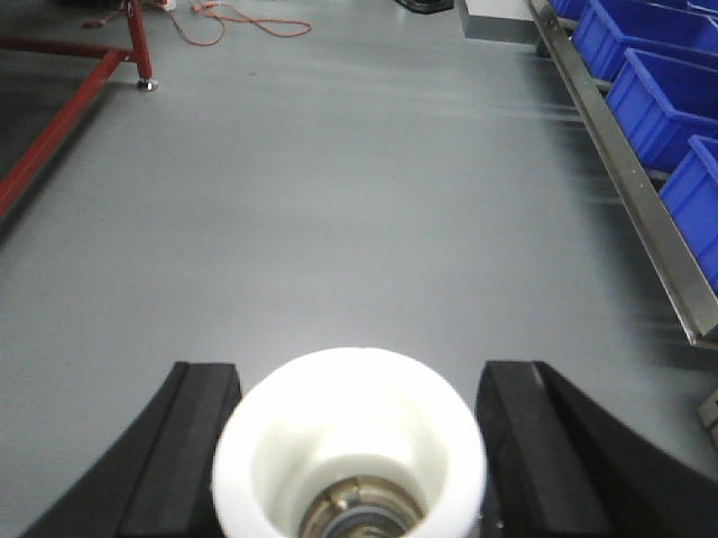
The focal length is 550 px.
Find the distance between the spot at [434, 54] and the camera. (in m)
It's 2.669 metres away.
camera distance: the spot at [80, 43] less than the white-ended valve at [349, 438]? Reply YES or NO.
NO
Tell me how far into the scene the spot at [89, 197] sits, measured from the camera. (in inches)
The depth is 67.7 inches.
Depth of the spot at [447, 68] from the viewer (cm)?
Depth: 257.4 centimetres.
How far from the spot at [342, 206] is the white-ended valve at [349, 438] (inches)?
Just about 66.0 inches.
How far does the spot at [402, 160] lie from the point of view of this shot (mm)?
The depth is 2000 millimetres.
